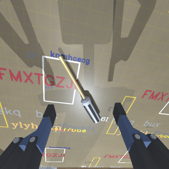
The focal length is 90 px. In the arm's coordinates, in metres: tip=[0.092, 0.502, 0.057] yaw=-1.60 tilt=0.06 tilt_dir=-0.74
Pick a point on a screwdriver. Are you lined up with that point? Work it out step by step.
Screwdriver: pixel (84, 99)
Where the gripper would land: (83, 96)
Error right in the image: about 0.002 m
Error up in the image: about -0.006 m
Image right, in the arm's axes = (cos(yaw), sin(yaw)) = (cos(-1.60), sin(-1.60)) = (-0.029, -1.000)
Image up, in the arm's axes = (-sin(yaw), cos(yaw)) = (1.000, -0.029)
Move = error right * image right + error up * image up = 0.002 * (-0.029, -1.000) + (-0.006) * (1.000, -0.029) = (-0.006, -0.002) m
Target = tip + move = (0.092, 0.502) + (-0.006, -0.002) = (0.086, 0.500) m
Length of the move = sqrt((-0.006)^2 + (-0.002)^2) = 0.006 m
Lined up (within 0.02 m)? 0.006 < 0.02, so yes
